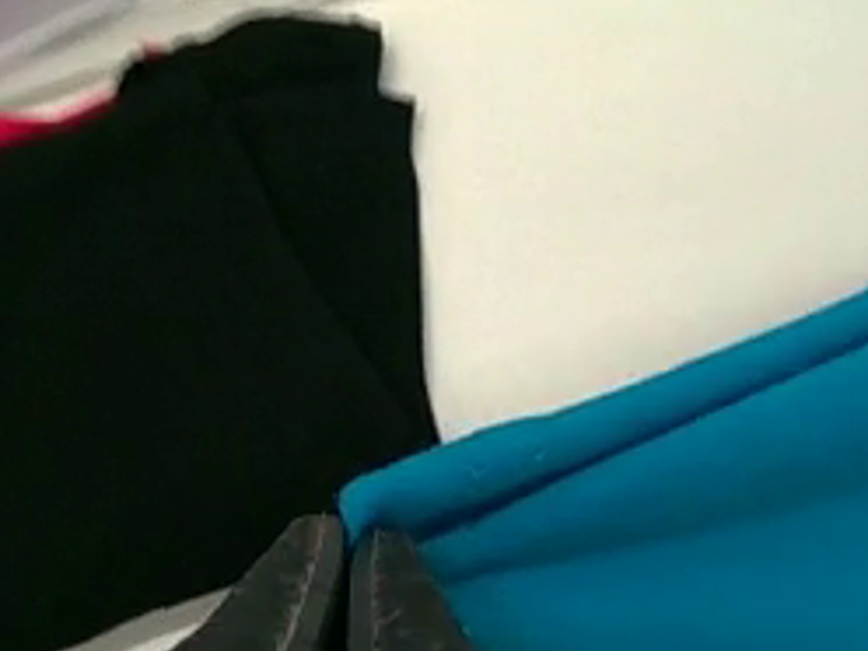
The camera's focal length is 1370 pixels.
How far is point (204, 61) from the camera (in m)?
0.613
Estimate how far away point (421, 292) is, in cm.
59.1
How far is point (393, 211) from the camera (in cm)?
59.4
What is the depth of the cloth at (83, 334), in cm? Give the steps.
True span ~ 20.6 cm
Endpoints: (10, 146), (186, 596)
Span in pixels = sqrt((186 - 10)**2 + (596 - 146)**2) = 483 px
Distance = focal length * true span / span in pixels = 1370 * 20.6 / 483 = 58.4 cm
